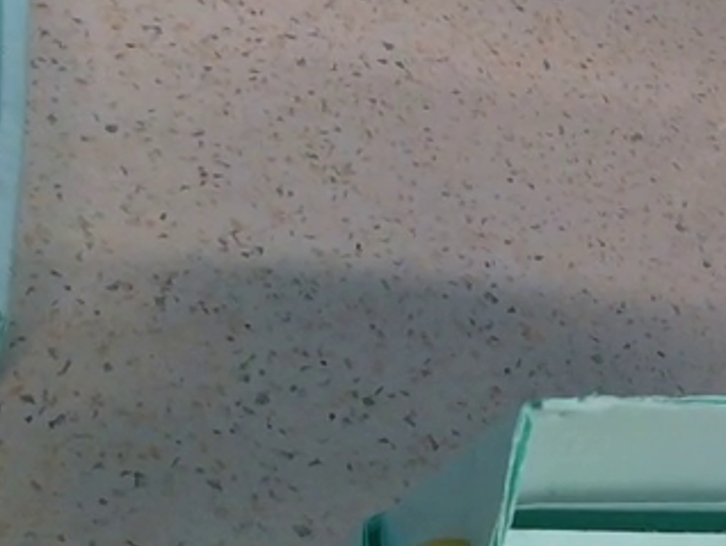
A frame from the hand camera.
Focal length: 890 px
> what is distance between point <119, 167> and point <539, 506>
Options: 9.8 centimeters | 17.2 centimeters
17.2 centimeters
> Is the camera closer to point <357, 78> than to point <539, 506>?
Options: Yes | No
No
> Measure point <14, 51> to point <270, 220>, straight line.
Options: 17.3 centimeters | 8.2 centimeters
8.2 centimeters
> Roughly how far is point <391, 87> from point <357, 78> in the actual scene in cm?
1.3 centimeters
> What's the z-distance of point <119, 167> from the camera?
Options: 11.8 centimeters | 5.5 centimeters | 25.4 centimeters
25.4 centimeters
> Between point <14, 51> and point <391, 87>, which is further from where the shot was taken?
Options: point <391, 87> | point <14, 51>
point <391, 87>
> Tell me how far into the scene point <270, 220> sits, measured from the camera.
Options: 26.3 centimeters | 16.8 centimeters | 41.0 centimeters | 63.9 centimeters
26.3 centimeters
